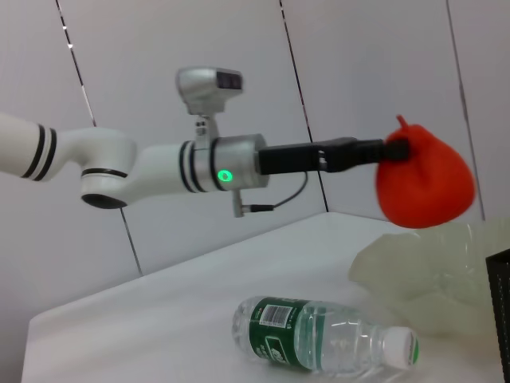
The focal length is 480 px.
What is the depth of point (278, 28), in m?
0.95
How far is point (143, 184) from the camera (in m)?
0.55
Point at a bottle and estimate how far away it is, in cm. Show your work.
Pixel: (312, 335)
Edges: (232, 320), (417, 354)
Apparent size = √((417 - 232)² + (354 - 320)²) = 188 px
True size ≈ 17.7 cm
Distance = focal length · true size / apparent size = 480 · 17.7 / 188 = 45.2 cm
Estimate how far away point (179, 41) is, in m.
0.88
